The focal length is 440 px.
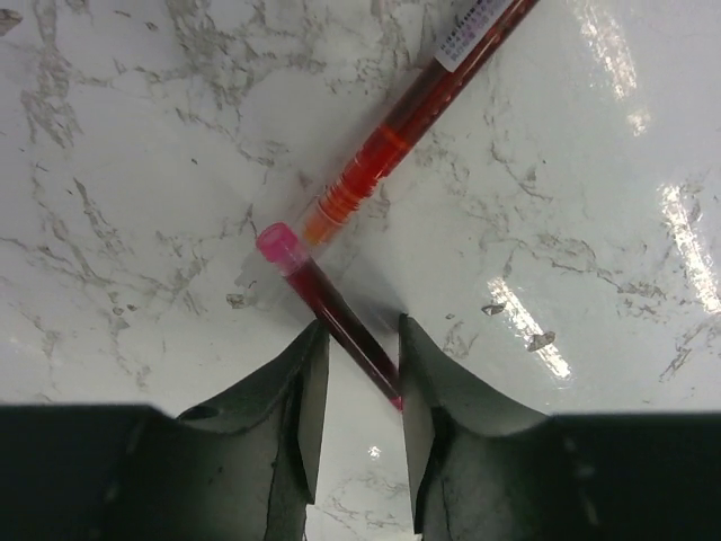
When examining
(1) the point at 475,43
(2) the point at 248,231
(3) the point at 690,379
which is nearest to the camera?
(1) the point at 475,43

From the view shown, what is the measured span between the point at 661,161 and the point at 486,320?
0.224ft

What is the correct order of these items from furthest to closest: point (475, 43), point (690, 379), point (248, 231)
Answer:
point (690, 379) → point (248, 231) → point (475, 43)

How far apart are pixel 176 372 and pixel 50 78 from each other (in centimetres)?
10.6

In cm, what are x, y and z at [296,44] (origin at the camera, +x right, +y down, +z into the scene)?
(-1.6, -5.1, 9.9)

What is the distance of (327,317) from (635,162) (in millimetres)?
96

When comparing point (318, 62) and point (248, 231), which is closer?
point (318, 62)

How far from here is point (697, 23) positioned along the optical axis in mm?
95

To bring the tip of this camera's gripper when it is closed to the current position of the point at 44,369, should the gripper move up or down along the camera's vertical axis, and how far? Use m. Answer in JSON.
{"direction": "down", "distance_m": 0.019}

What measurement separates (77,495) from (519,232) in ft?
0.395

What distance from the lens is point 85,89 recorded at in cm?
10.5

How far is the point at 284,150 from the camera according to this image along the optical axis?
11.4cm

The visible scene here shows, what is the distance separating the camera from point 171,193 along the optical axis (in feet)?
0.399

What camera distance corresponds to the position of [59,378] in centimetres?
17.0

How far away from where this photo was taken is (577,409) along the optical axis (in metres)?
0.180

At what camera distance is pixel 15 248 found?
134mm

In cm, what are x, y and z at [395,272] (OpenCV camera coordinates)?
(0.9, 0.0, 13.8)

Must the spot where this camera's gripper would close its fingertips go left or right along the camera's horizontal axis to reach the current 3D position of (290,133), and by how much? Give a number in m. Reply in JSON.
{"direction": "left", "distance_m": 0.018}

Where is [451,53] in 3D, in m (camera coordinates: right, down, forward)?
(0.018, -0.047, 0.095)

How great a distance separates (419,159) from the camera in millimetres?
115

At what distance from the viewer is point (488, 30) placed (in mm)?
93

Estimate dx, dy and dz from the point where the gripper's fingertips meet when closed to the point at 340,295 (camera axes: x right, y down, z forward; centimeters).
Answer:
(-0.7, -1.1, -0.6)

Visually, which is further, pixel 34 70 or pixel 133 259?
pixel 133 259

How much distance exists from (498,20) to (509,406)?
0.255 feet

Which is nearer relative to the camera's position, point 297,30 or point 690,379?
point 297,30

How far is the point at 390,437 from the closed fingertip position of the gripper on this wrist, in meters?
0.071

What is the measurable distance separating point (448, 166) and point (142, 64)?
0.078 m
